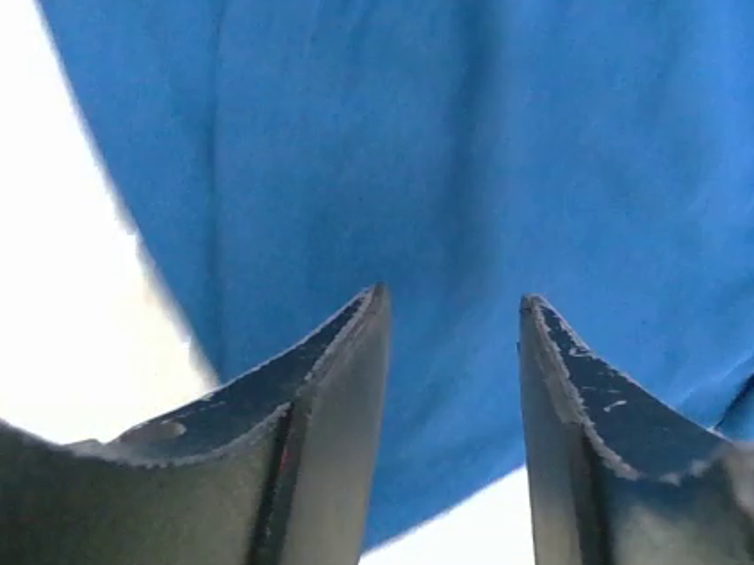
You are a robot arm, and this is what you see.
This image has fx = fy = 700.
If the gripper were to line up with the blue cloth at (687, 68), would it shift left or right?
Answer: Right.
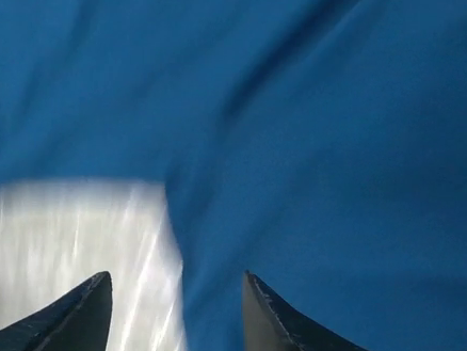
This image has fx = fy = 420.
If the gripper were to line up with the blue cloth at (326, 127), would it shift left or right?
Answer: Right.
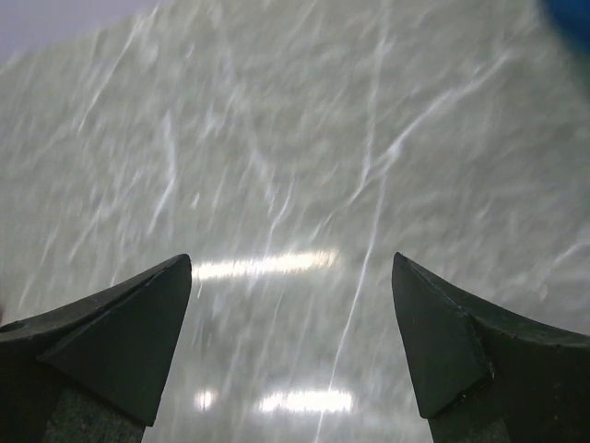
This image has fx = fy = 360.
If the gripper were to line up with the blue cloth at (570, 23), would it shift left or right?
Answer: Right.
